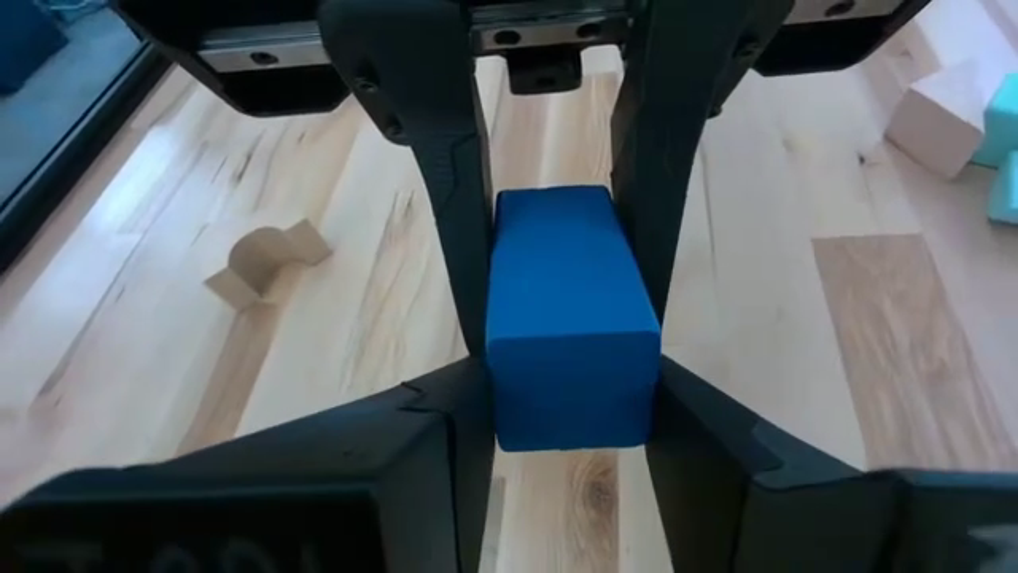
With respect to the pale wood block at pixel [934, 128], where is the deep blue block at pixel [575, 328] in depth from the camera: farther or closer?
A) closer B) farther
A
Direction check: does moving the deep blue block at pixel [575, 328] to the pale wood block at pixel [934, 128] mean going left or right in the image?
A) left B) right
B
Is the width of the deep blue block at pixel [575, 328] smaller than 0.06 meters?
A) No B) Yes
B
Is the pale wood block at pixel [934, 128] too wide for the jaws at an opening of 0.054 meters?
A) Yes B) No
B
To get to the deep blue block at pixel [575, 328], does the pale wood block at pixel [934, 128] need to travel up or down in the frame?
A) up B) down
B
